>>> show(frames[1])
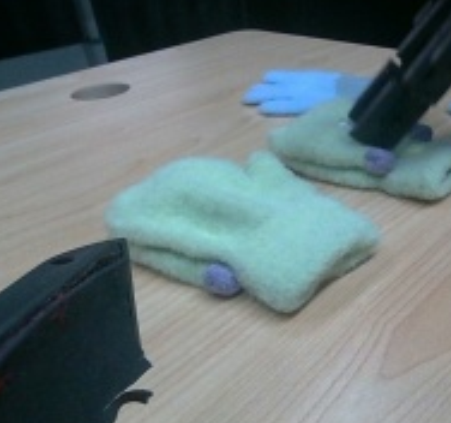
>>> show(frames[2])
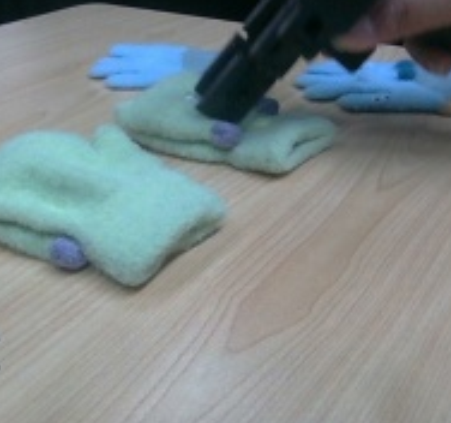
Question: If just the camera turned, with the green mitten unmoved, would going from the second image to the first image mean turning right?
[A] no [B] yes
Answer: A

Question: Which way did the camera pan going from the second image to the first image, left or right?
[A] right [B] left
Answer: B

